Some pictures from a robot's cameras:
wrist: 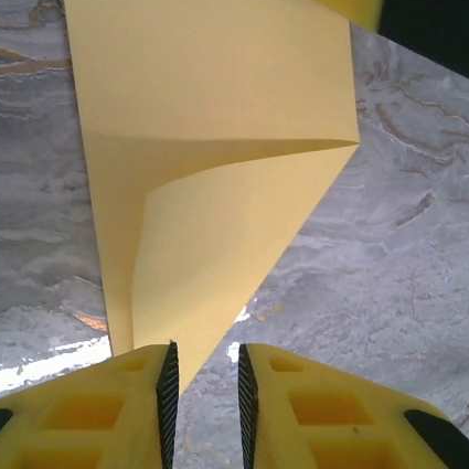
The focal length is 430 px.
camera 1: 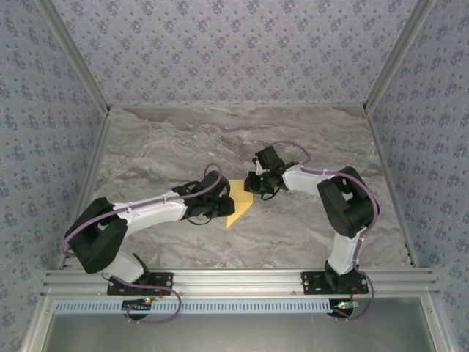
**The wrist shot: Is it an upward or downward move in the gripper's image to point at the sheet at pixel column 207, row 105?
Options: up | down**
up

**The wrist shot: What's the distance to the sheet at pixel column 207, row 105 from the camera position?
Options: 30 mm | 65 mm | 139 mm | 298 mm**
139 mm

